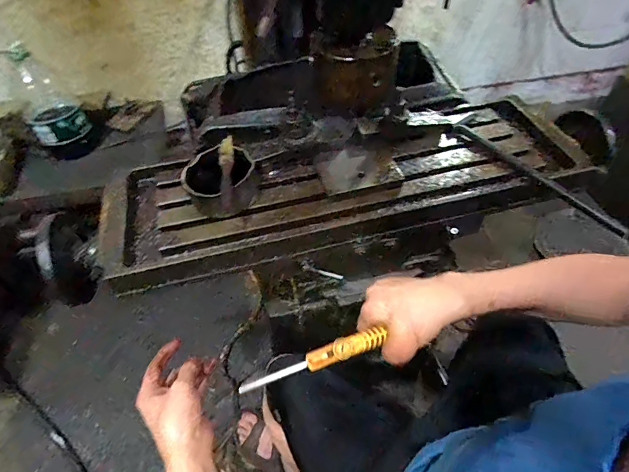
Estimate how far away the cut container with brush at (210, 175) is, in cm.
61.6
